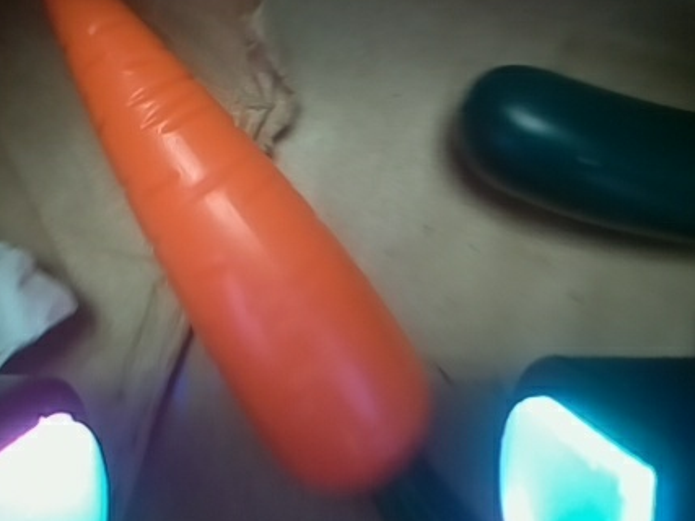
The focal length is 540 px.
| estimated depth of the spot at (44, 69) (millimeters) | 102 |
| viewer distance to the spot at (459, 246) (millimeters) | 111 |
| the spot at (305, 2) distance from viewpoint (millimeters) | 103 |
